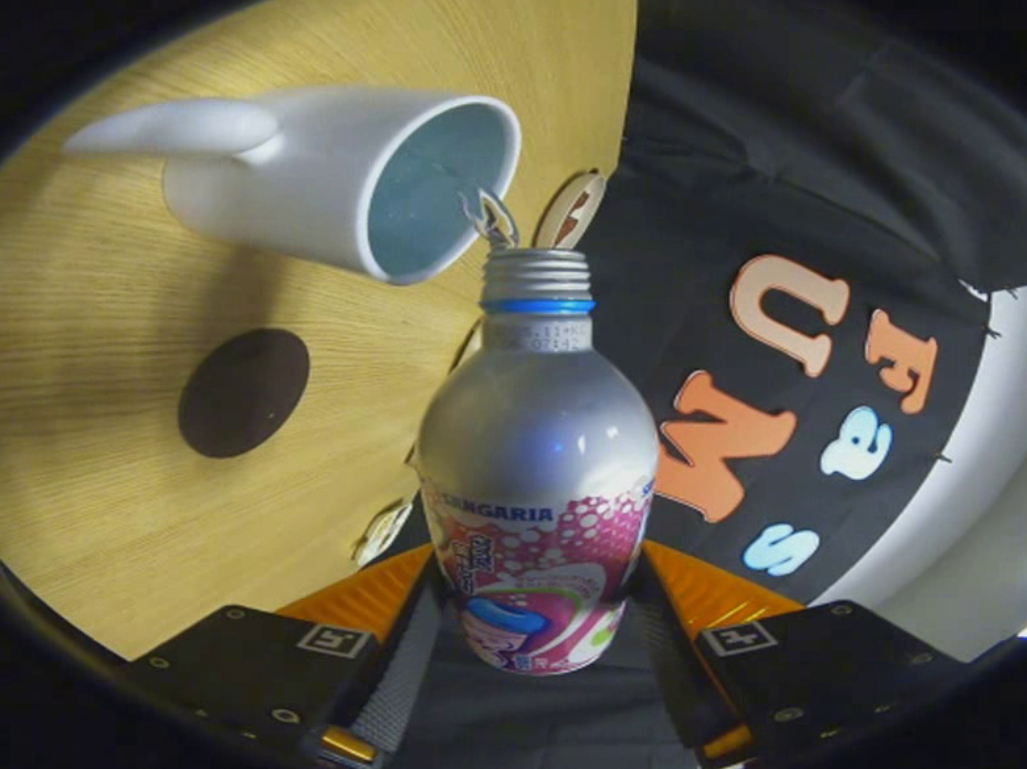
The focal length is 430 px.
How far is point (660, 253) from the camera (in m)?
0.812
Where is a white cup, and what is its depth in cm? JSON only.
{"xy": [345, 172], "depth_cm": 8.0}
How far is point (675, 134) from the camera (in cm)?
65.0
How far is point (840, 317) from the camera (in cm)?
76.1
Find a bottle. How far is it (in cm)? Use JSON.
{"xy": [535, 483], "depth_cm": 9.0}
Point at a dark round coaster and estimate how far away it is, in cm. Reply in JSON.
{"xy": [243, 392], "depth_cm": 22.5}
